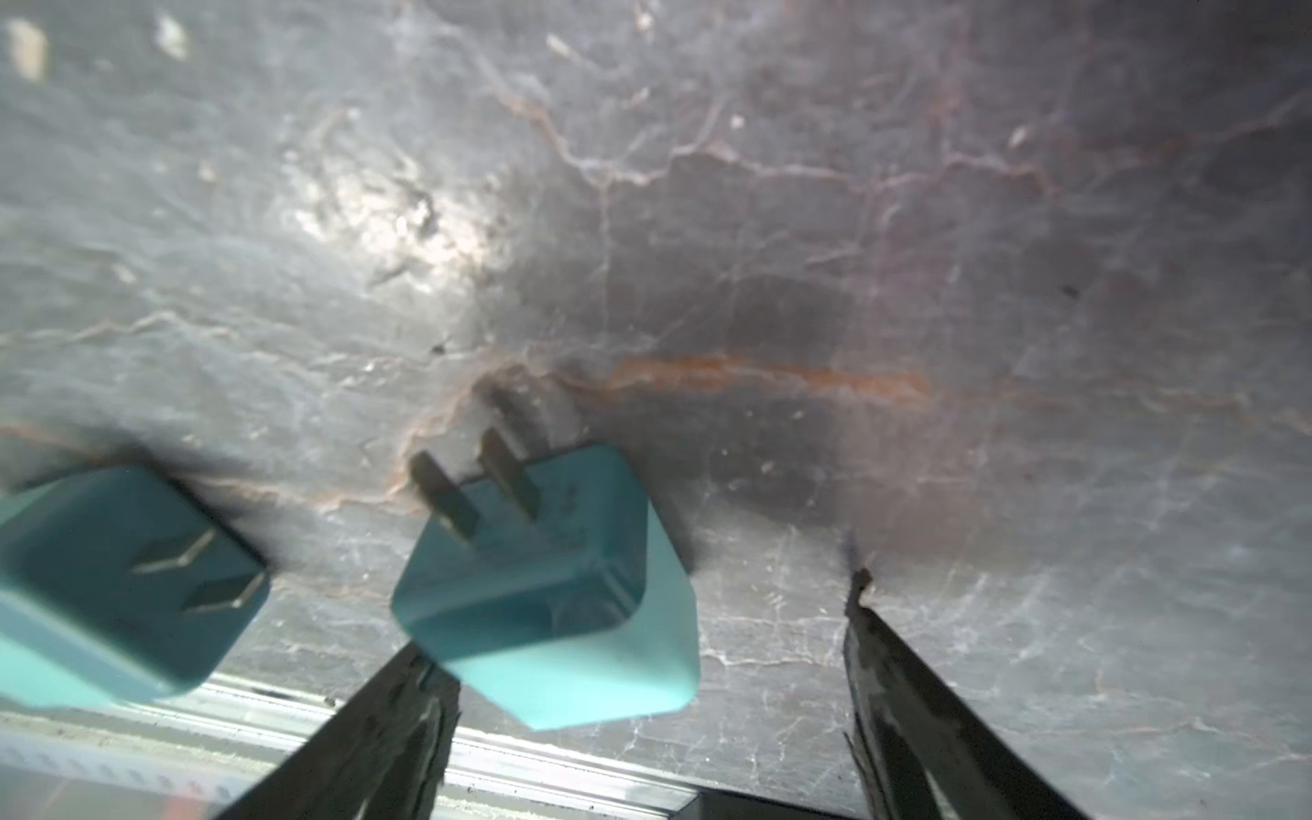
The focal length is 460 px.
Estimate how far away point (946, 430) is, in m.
0.083
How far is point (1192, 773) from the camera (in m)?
0.154
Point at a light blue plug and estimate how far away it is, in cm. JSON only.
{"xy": [544, 596], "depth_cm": 7.1}
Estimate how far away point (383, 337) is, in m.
0.076
